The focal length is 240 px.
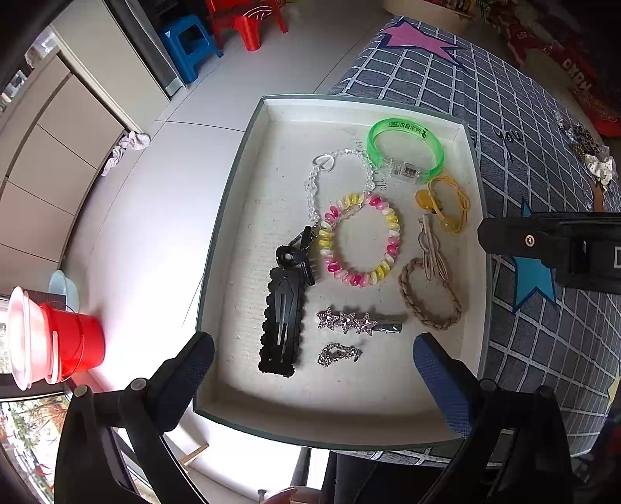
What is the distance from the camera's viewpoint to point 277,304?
6.81 inches

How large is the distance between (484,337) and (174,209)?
3.307 feet

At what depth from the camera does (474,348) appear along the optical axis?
0.470 feet

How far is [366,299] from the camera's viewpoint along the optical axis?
6.87 inches

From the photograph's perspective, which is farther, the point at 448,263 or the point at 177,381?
the point at 448,263

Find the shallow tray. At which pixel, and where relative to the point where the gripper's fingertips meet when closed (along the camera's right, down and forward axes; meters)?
(237,217), offset (-0.063, -0.075, 0.060)

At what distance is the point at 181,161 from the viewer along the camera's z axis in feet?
2.860

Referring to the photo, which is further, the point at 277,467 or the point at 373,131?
the point at 277,467

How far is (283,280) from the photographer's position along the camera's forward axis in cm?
17.4

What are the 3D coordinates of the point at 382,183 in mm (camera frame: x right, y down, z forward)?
(60, -71, 193)

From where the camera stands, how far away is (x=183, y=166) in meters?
0.865

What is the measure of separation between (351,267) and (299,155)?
11.5cm

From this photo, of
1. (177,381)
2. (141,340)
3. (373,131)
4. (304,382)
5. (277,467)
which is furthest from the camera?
(141,340)

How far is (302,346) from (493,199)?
234mm

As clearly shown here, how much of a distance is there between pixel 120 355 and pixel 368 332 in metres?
1.095

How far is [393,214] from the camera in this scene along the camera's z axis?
0.588ft

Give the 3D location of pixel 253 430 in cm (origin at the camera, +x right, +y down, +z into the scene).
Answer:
(-4.2, 11.6, 13.5)

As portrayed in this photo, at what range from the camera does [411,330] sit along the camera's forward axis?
167 mm
